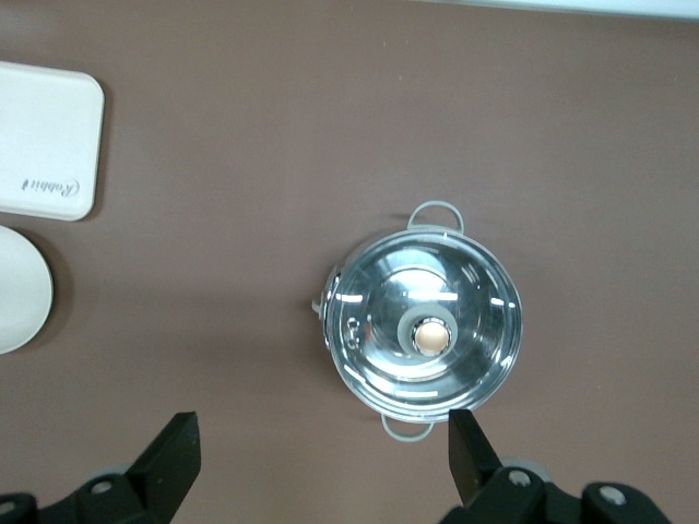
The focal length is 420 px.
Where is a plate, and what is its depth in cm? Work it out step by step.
Location: (25, 275)
Opposite edges: (26, 239), (26, 343)
Size in the image = 343 - 239 = 104 px
Actual size ≈ 15.8 cm
Distance from the camera = focal length · actual size / size in the image = 420 · 15.8 / 104 = 63.8 cm
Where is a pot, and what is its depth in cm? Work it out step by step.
Location: (418, 311)
Opposite edges: (368, 243), (478, 405)
Size in the image = √((478 - 368)² + (405 - 243)²) = 196 px
Actual size ≈ 24.9 cm
Distance from the camera = focal length · actual size / size in the image = 420 · 24.9 / 196 = 53.4 cm
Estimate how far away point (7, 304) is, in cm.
64.5
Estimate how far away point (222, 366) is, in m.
0.66
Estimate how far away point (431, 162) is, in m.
0.64
